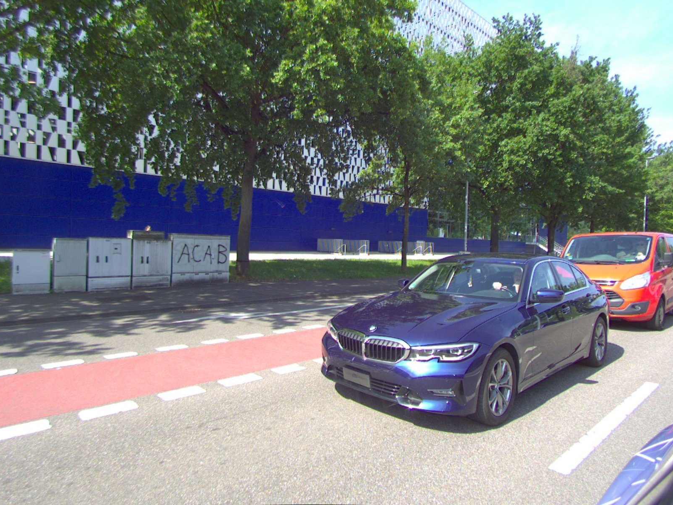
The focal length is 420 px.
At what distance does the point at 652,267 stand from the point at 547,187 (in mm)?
20018

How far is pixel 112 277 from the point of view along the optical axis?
11.7 m

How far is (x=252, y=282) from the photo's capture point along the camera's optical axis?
14741 mm

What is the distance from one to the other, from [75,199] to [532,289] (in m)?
25.7

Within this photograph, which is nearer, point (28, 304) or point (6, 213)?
point (28, 304)

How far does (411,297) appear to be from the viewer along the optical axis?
4491mm

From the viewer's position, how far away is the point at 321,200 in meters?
36.4

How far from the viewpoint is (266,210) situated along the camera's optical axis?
3254 centimetres

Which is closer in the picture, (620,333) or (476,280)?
(476,280)

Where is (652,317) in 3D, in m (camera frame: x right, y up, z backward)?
(5.95, -1.18, -8.24)

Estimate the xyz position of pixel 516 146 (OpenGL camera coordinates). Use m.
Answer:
(10.25, 5.80, -24.33)

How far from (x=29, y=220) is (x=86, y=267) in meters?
14.6

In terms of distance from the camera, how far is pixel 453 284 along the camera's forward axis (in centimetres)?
601

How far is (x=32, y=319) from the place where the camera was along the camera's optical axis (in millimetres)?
7868

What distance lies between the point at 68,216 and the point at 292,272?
14867 mm

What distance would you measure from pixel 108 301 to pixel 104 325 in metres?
2.66

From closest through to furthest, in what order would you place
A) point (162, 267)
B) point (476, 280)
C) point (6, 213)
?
point (476, 280)
point (162, 267)
point (6, 213)

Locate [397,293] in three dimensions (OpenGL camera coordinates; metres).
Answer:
(0.69, -0.45, -4.87)

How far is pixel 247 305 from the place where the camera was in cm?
1089

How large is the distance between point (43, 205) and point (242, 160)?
51.2ft

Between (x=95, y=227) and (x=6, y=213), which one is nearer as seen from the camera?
(x=6, y=213)

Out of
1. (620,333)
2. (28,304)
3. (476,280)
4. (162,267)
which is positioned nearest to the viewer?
(476,280)

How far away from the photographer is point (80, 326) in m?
7.56
